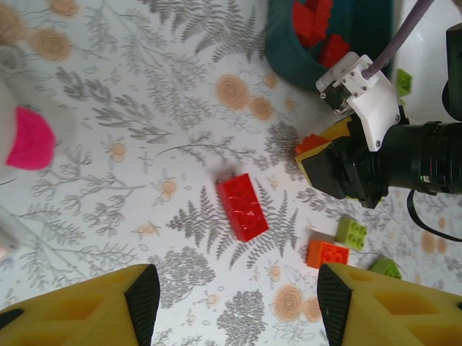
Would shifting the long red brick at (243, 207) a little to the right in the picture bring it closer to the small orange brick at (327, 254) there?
yes
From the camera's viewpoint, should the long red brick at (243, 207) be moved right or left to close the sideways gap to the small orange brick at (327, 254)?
right
